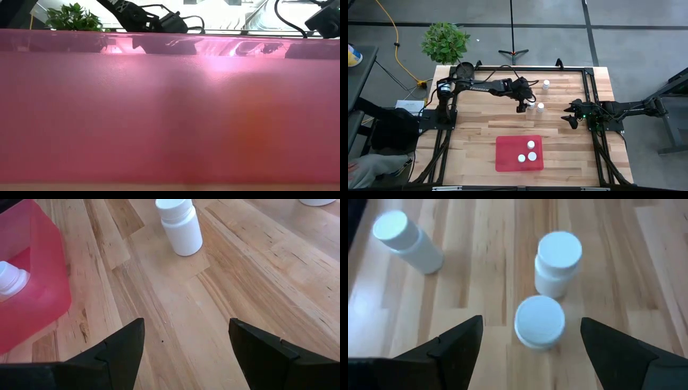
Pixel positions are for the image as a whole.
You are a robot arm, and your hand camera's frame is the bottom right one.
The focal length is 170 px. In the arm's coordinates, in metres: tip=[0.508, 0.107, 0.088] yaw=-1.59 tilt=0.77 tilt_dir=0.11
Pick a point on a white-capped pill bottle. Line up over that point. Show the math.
White-capped pill bottle: pixel (540, 322)
Where the gripper would land: (535, 329)
Offset right in the image ≈ 0.004 m
Offset up in the image ≈ 0.005 m
Image right, in the arm's axes = (cos(yaw), sin(yaw)) = (cos(-1.59), sin(-1.59)) = (-0.019, -1.000)
Image up, in the arm's axes = (-sin(yaw), cos(yaw)) = (1.000, -0.019)
Move = offset right × image right + offset up × image up = 0.004 × (-0.019, -1.000) + 0.005 × (1.000, -0.019) = (0.005, -0.004) m
New position = tip + move = (0.508, 0.107) + (0.005, -0.004) = (0.513, 0.103) m
Distance to move = √(0.005² + (-0.004)²) = 0.006 m
Lined up already (within 0.02 m)? 0.006 < 0.02, so yes
